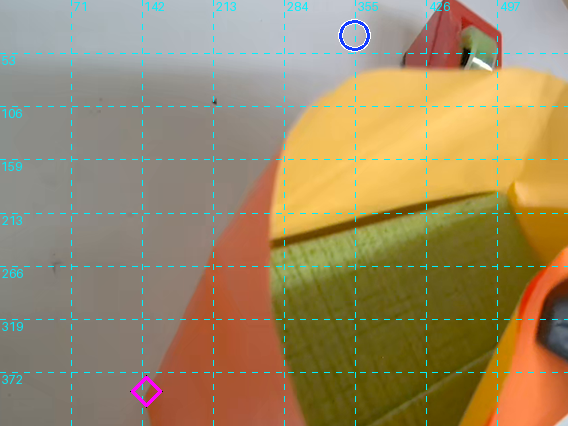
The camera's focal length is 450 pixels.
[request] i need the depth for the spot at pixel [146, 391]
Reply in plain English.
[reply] About 8.9 in from the camera.
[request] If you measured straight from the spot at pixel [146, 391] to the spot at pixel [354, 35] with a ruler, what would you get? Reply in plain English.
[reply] Close to 12.1 in.
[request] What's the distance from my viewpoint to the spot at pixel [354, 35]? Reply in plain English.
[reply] It's roughly 15.8 in from the lens.
